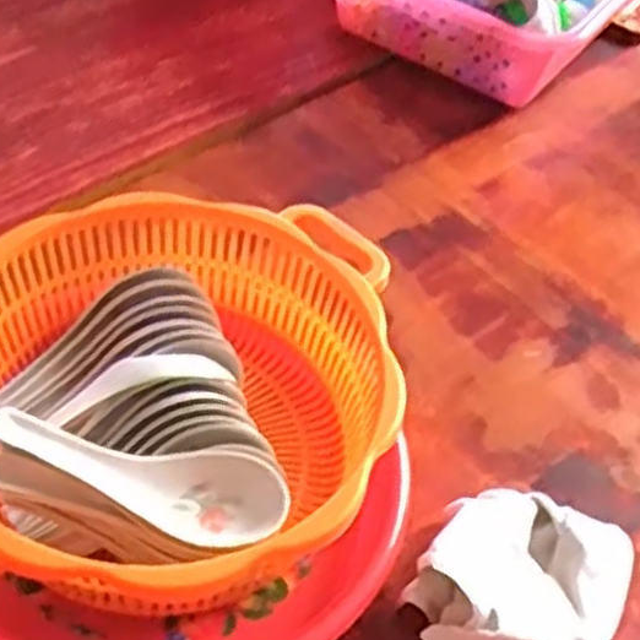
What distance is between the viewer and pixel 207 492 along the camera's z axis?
437 millimetres

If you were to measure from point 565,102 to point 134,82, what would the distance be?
0.320 meters

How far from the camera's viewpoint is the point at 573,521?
18.93 inches

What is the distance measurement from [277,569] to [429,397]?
0.144 m

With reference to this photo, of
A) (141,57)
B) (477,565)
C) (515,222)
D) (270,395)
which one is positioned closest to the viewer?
(477,565)

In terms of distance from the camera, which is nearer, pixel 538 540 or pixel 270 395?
pixel 538 540

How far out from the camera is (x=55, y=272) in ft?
1.711

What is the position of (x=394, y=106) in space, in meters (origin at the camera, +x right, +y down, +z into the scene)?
(0.054, -0.158, 0.748)

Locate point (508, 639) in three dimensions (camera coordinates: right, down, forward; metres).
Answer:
(0.081, 0.140, 0.435)

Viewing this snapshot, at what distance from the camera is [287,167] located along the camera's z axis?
695 mm

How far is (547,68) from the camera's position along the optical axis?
2.335 ft

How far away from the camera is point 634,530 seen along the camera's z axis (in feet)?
1.675

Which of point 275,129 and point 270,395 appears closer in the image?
point 270,395

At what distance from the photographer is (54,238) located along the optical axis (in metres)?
0.509

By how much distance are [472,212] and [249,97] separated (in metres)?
0.192

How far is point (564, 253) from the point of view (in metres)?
0.647

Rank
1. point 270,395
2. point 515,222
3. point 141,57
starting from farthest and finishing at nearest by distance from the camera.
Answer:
point 141,57 → point 515,222 → point 270,395

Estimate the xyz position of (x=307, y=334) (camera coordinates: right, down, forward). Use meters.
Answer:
(-0.007, 0.008, 0.523)

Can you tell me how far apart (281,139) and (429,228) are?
13.3 centimetres

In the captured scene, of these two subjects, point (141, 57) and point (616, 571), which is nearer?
point (616, 571)

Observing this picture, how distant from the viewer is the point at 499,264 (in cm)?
63.3

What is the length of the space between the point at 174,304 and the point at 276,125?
241mm

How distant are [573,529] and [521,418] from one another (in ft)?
0.289
